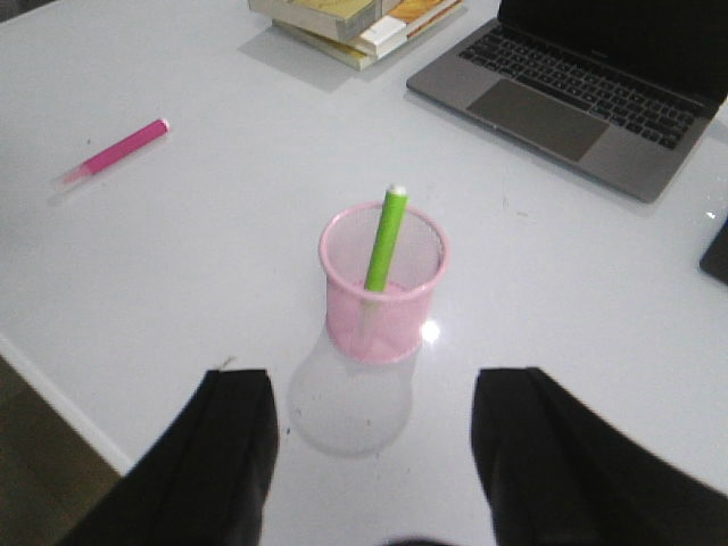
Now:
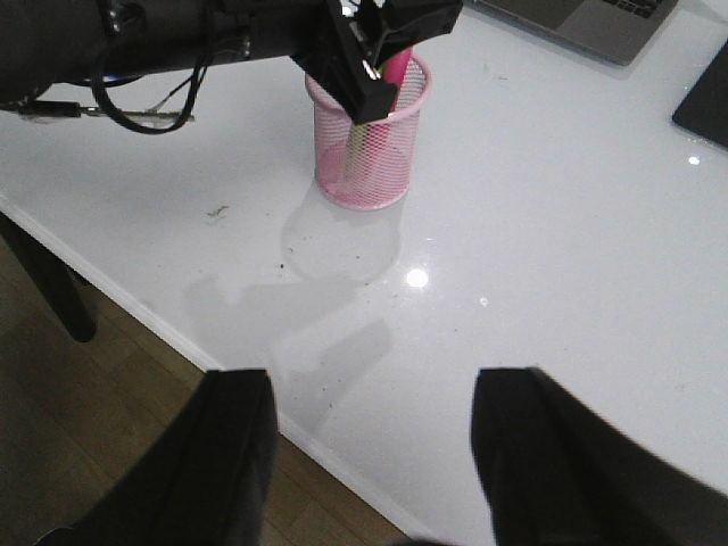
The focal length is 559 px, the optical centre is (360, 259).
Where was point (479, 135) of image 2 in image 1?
[498, 279]
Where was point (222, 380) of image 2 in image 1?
on the gripper
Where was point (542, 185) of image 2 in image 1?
[563, 340]
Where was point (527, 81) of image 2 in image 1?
[547, 217]
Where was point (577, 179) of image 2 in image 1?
[600, 333]
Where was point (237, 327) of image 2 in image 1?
hidden
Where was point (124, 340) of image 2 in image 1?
hidden
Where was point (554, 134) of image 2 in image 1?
[576, 279]
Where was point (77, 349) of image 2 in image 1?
hidden
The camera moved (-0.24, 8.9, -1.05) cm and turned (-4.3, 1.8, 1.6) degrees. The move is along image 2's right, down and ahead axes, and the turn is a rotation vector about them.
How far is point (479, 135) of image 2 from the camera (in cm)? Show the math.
Same point in image 1: (498, 279)
Lens distortion: small
Without the rotation = (498, 279) rotated by (4.3, -1.8, -1.6) degrees = (479, 233)
Shift in y = 233 - 135 = 98 px
Pixels from centre = 233 - 259 = -26 px
Depth = (focal length * move down - pixels from centre * move ahead) / shift = (559 * 8.9 - (-26) * (-1.05)) / 98 = (4975.1 - 27.3) / 98 = 4947.8 / 98 = 50.5 cm
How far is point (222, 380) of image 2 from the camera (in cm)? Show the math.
Same point in image 1: it moves with the camera, so can't triangulate
Estimated depth ~ 10.4 cm
